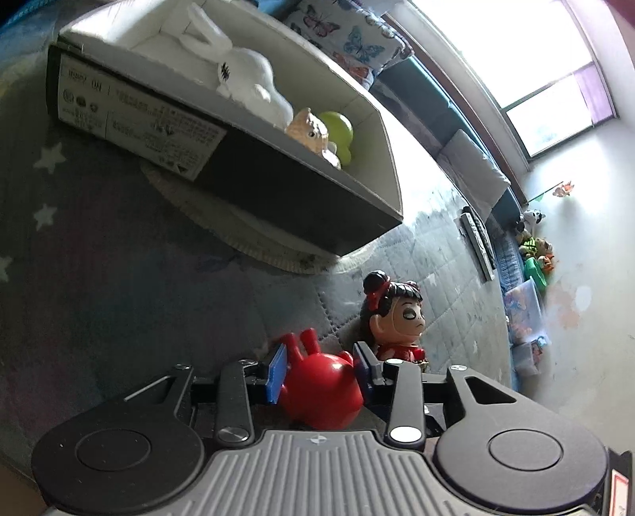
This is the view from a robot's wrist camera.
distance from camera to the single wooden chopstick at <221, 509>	No single wooden chopstick in this image.
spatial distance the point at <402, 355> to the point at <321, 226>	11.4 cm.
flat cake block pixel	Not in view.
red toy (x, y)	<324, 391>
